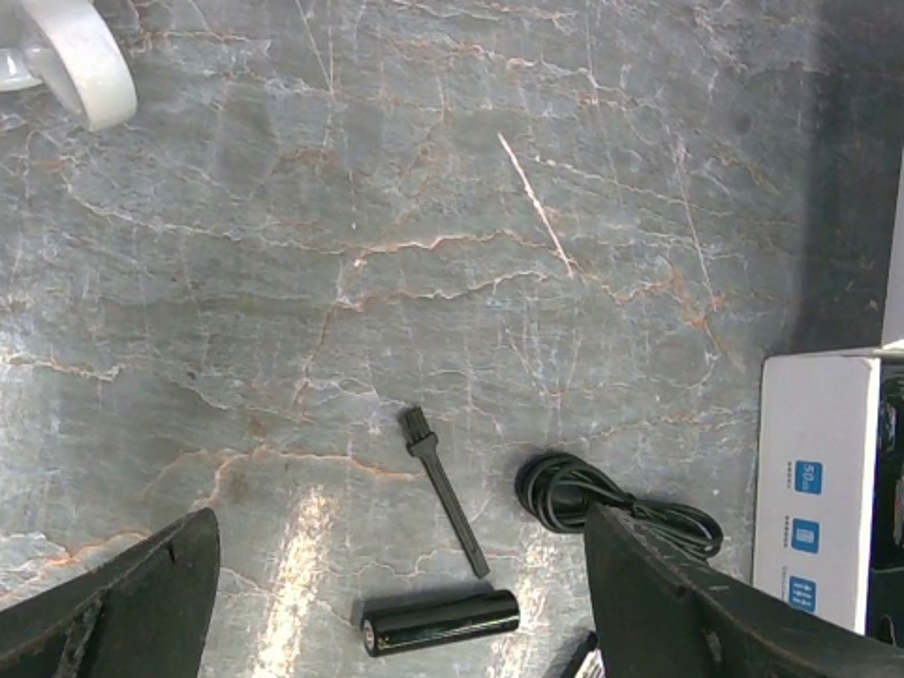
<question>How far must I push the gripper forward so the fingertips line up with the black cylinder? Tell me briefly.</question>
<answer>4.7 cm in the pointing direction.</answer>
